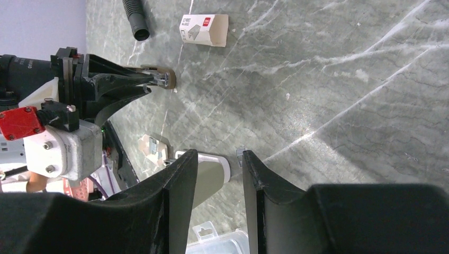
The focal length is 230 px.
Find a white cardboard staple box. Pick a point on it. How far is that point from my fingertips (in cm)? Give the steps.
Where the fingertips would meet: pixel (219, 154), depth ~ 14.9 cm
White cardboard staple box: pixel (203, 28), depth ~ 21.2 cm
Ahead = object depth - fingertip depth = 21.2 - 14.9 = 6.3 cm
Right of the fingertips ~ -1.8 cm
Down from the fingertips ~ -10.9 cm
Straight-line distance = sqrt(ahead**2 + right**2 + down**2) = sqrt(6.3**2 + (-1.8)**2 + (-10.9)**2) = 12.7 cm
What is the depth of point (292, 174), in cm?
18.7
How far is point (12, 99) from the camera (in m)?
0.194
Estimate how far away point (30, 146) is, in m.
0.160
